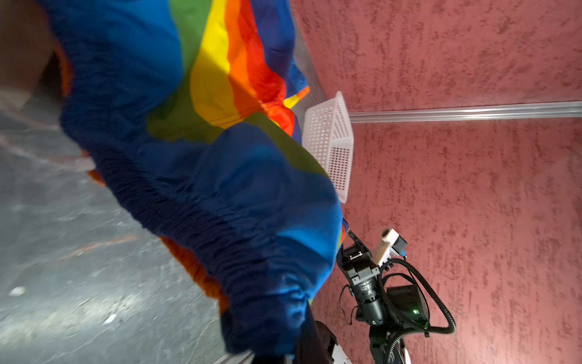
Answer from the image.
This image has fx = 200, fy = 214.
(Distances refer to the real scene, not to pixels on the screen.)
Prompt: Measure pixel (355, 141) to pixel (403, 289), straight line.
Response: 25.5 inches

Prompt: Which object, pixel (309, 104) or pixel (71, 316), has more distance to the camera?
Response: pixel (309, 104)

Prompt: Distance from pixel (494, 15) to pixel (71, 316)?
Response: 32.8 inches

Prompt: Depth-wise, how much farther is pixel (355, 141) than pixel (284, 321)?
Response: 33.9 inches

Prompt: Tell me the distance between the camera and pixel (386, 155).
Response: 34.1 inches

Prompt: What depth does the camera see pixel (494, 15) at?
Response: 17.7 inches

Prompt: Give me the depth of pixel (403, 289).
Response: 16.1 inches

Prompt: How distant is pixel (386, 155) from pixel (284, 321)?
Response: 35.8 inches

